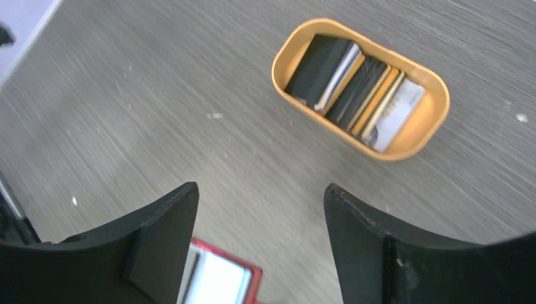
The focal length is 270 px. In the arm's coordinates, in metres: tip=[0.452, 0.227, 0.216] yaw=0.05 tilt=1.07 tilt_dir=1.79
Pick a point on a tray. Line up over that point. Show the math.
Tray: pixel (425, 120)
Where the gripper would land: (309, 195)
Error right in the image ≈ 0.131 m
Error up in the image ≈ 0.079 m
Image right, in the arm's axes = (cos(yaw), sin(yaw)) = (cos(0.05), sin(0.05)) = (0.999, 0.050)
Image up, in the arm's axes = (-sin(yaw), cos(yaw)) = (-0.050, 0.999)
Move = error right × image right + error up × image up = 0.131 × (0.999, 0.050) + 0.079 × (-0.050, 0.999) = (0.127, 0.085) m
New position = tip + move = (0.452, 0.227) + (0.127, 0.085) = (0.579, 0.312) m
Length of the move = √(0.127² + 0.085²) = 0.153 m
Lined up already (within 0.02 m)? 0.153 ≥ 0.02, so no
